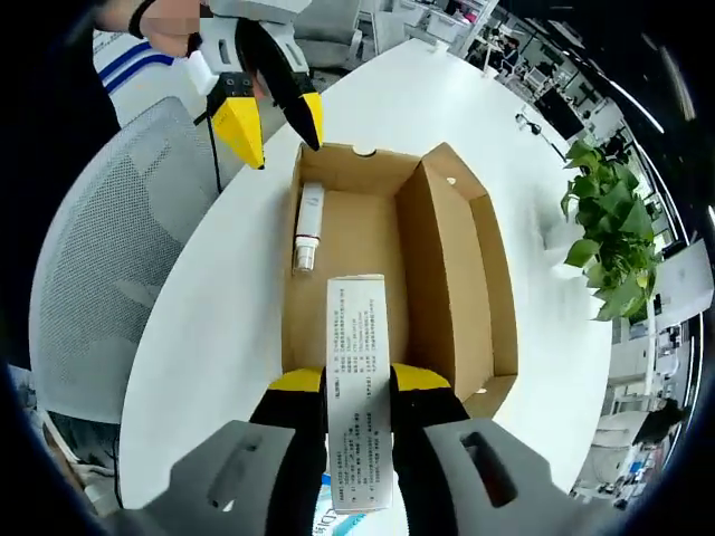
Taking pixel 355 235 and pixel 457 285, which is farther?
pixel 355 235

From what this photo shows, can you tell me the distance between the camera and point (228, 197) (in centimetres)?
29.1

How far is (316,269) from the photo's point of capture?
28.2 cm

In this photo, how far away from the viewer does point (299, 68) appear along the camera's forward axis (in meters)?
0.137

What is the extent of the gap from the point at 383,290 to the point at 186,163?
1.003 ft

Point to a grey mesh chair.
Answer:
(95, 268)

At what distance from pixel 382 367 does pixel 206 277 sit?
0.255 metres

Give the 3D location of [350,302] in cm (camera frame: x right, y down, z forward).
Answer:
(-0.4, 1.7, 10.5)

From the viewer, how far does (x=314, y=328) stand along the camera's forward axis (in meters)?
0.258

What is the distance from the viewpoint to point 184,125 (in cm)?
20.1

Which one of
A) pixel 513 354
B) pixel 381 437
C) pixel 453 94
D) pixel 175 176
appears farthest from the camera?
pixel 453 94

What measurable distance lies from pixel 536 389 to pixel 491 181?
442 mm

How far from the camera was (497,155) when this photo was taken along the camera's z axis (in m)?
0.491

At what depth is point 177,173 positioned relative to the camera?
22.6 cm

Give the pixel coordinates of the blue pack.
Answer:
(335, 516)

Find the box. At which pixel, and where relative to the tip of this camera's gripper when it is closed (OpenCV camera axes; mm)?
[453, 279], offset (86, -38, 102)

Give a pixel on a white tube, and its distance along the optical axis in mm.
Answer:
(307, 228), 269 mm

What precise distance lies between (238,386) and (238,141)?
0.815 feet

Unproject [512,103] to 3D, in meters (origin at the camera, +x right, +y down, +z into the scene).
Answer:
(0.742, -0.773, 0.756)

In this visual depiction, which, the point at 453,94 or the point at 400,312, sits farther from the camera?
the point at 453,94

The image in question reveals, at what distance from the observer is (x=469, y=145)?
0.468m

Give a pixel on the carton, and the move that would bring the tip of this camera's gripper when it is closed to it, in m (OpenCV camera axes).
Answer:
(358, 391), offset (-0.011, -0.001, -0.039)
